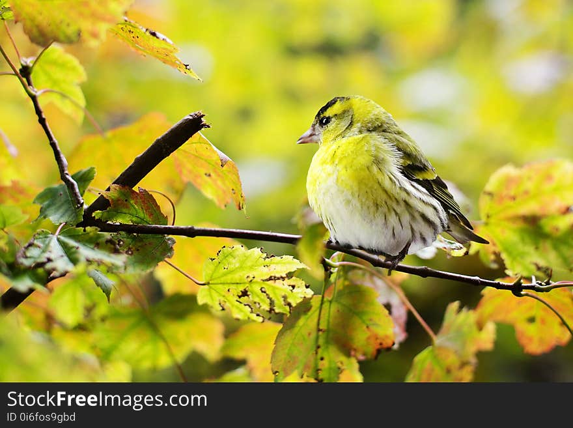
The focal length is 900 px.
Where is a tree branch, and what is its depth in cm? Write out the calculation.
Location: (150, 158)
Opposite edges: (77, 225), (202, 114)
Apparent size = √((202 - 77)² + (225 - 114)²) = 167 px
Actual size ≈ 7.4 cm
Depth = focal length · actual size / apparent size = 900 · 7.4 / 167 = 39.9 cm
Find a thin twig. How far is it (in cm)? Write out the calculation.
Location: (53, 142)
Opposite edges: (23, 65), (80, 207)
Apparent size = √((80 - 23)² + (207 - 65)²) = 153 px
Actual size ≈ 6.9 cm
Depth = focal length · actual size / apparent size = 900 · 6.9 / 153 = 40.6 cm
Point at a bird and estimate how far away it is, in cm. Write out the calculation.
Location: (377, 184)
Opposite edges: (315, 116), (431, 243)
Apparent size = √((431 - 315)² + (243 - 116)²) = 172 px
Actual size ≈ 10.0 cm
Depth = focal length · actual size / apparent size = 900 · 10.0 / 172 = 52.3 cm
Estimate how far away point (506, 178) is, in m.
0.54
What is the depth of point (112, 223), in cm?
40.6
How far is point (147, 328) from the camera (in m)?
0.55
